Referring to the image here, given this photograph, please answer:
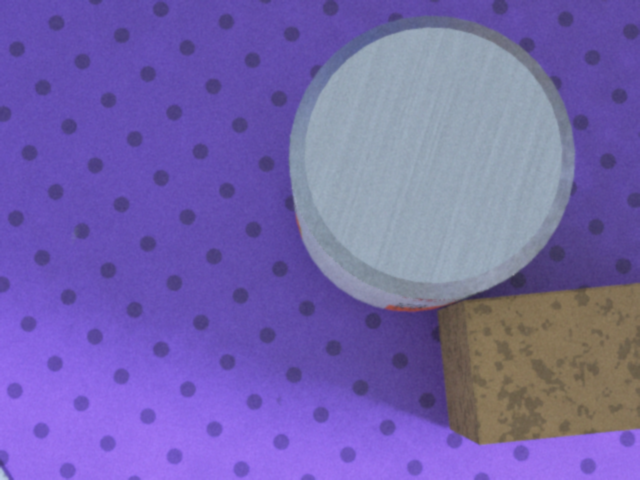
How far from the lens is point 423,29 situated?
39.8 cm

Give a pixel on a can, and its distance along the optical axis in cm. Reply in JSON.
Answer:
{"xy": [429, 162], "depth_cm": 39.6}

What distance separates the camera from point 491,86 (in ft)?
1.303

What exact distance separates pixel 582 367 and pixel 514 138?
0.211 ft

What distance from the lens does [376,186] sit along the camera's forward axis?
395 millimetres

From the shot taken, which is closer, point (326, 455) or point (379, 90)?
point (379, 90)

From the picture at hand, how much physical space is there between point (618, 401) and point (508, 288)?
10.0 centimetres

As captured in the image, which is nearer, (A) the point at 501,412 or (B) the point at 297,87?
(A) the point at 501,412

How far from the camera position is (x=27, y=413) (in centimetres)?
50.0

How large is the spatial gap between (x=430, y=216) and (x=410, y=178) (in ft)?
0.036

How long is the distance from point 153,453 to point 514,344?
0.472 feet

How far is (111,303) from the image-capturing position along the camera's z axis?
50.3cm

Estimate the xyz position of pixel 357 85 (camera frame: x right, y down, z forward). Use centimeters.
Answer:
(1.0, -4.0, 39.7)

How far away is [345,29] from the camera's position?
51.0cm

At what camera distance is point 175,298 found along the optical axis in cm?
50.3

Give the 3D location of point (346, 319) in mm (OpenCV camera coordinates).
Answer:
(9, 26, 502)

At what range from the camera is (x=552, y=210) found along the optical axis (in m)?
0.396

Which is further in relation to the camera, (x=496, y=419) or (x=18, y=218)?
(x=18, y=218)
